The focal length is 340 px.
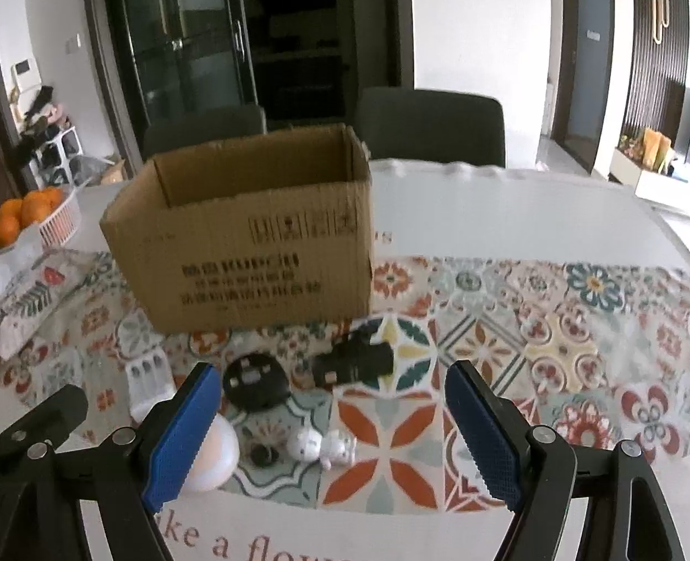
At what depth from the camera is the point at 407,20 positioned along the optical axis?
102.0 centimetres

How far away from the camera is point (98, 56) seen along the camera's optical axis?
1109 millimetres

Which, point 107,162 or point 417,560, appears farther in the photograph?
point 107,162

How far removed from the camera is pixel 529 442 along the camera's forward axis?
2.74 inches

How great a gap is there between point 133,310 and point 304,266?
25.1cm

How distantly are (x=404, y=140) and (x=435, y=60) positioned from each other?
0.704 metres

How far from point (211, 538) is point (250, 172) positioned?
1.191ft

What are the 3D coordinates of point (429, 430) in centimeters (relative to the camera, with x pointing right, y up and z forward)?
(6.8, -12.0, 24.8)

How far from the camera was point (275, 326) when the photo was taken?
0.337 m

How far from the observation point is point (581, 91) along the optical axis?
7.881 ft

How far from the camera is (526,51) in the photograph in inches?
40.44

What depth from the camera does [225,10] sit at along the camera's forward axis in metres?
1.107

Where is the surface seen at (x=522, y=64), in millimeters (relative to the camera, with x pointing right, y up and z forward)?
(760, 903, 1071)

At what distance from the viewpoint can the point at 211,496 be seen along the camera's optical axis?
0.210m

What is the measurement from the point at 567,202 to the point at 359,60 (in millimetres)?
1270

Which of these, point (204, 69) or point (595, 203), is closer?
point (595, 203)

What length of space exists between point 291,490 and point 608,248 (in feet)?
1.718

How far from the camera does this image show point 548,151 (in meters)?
2.674

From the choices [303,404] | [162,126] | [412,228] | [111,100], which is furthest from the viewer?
[111,100]

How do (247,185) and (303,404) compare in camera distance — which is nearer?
(303,404)

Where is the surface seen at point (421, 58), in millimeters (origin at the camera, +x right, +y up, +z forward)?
(319, 891, 1133)

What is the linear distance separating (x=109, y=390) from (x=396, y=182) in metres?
0.525

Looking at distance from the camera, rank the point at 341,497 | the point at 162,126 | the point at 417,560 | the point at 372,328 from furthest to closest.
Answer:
the point at 162,126 > the point at 372,328 > the point at 341,497 > the point at 417,560
